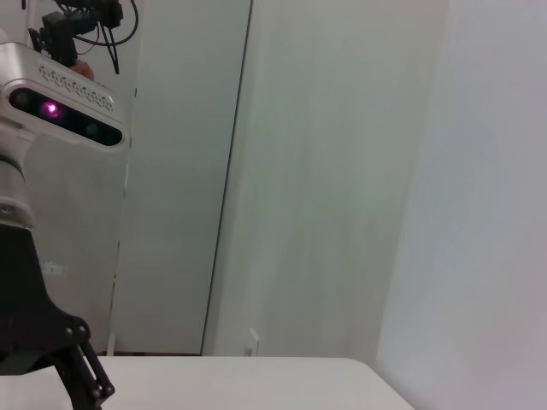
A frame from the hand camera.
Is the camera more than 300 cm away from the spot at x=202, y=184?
no
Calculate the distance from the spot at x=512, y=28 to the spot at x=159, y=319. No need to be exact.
approx 120 cm
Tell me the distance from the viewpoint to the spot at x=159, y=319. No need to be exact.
Depth: 147 cm.
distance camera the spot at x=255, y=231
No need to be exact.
Maybe 130 cm.
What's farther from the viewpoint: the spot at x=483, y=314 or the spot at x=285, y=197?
My answer is the spot at x=285, y=197.
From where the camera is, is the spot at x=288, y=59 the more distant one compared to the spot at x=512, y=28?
yes
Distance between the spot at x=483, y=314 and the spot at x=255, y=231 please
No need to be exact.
Around 78 cm, point to point.
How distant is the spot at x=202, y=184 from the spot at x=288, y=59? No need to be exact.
Approximately 43 cm.
